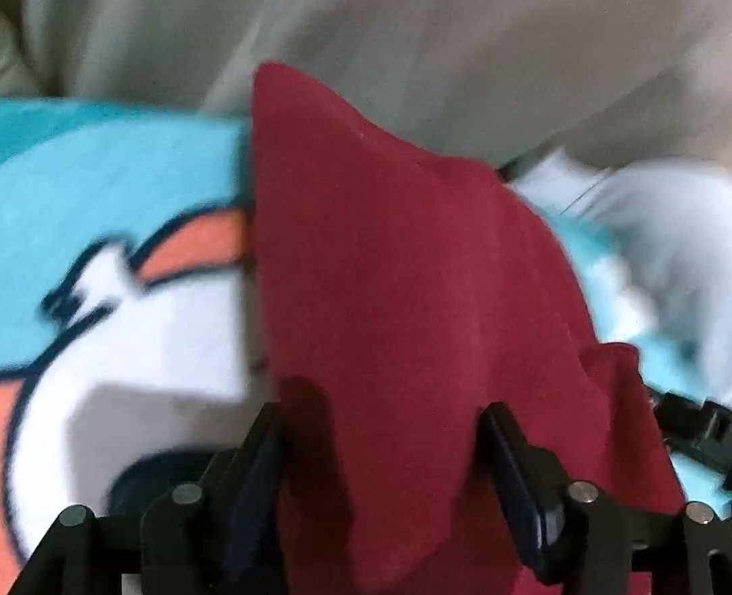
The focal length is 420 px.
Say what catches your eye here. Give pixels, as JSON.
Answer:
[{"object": "dark red garment", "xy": [388, 266]}]

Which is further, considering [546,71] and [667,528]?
[546,71]

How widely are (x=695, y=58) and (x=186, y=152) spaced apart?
364 millimetres

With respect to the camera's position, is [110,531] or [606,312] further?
[606,312]

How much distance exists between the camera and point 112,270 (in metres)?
0.176

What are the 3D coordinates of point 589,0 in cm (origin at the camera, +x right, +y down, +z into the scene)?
(12.9, -17.7, 17.1)

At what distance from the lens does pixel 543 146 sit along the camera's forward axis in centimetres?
33.2

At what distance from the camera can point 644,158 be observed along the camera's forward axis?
1.042 ft

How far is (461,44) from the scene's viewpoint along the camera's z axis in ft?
0.728

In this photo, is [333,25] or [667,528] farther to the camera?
[333,25]

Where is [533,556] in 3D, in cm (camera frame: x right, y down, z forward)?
(3.2, 5.0, 6.4)

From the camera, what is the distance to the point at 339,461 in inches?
4.41

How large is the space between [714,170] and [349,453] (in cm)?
41.4

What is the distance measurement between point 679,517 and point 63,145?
309 millimetres

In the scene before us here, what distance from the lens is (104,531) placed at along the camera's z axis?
0.062 meters

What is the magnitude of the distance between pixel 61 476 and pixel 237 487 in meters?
0.127

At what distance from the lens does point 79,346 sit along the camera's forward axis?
0.514ft

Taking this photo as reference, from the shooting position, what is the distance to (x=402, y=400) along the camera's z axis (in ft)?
0.381
